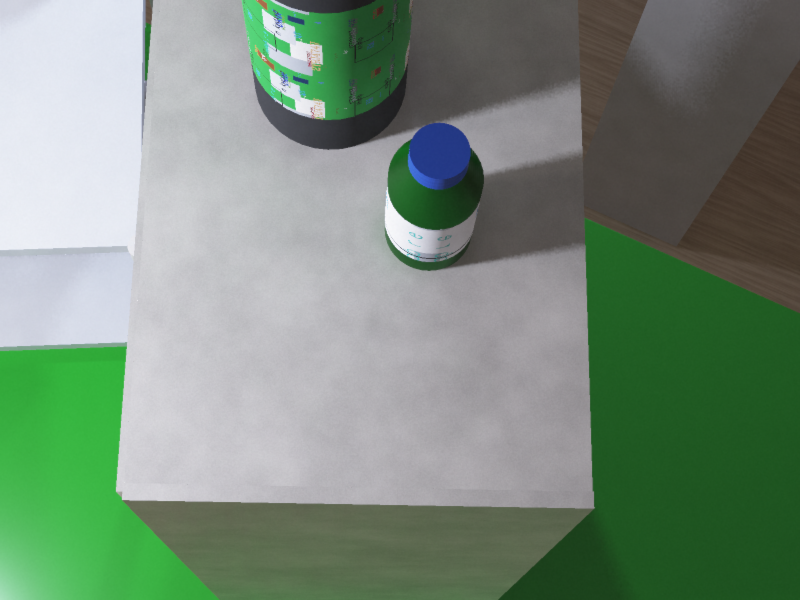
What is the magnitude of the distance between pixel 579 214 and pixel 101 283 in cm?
69.2

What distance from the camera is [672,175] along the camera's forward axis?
2.131 meters

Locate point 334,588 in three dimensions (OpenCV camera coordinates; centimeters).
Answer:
(-5.4, 23.9, 113.4)

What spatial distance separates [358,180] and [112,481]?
626mm

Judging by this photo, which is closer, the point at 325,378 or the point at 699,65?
the point at 325,378

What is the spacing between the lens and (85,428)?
4.312ft

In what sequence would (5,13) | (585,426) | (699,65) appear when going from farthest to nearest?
1. (699,65)
2. (5,13)
3. (585,426)

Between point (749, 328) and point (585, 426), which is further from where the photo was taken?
point (749, 328)

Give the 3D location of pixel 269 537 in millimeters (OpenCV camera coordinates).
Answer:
(-81, 147, 847)

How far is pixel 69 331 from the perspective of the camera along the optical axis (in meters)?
1.328

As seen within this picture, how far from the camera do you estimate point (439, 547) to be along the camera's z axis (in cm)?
88.1

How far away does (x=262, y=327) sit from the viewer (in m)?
0.750

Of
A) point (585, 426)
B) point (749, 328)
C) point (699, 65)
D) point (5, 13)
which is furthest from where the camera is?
point (699, 65)

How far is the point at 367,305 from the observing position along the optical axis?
755mm

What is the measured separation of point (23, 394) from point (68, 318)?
0.277 ft

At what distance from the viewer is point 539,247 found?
0.769 meters

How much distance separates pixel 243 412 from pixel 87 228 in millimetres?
394

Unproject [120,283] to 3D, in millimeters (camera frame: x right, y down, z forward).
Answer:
(-274, -16, 1344)

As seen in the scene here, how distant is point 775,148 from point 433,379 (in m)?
1.827

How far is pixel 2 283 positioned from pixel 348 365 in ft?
2.291

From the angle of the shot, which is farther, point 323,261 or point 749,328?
point 749,328

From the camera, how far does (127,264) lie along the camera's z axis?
1.350 metres

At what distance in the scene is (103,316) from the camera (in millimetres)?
1333
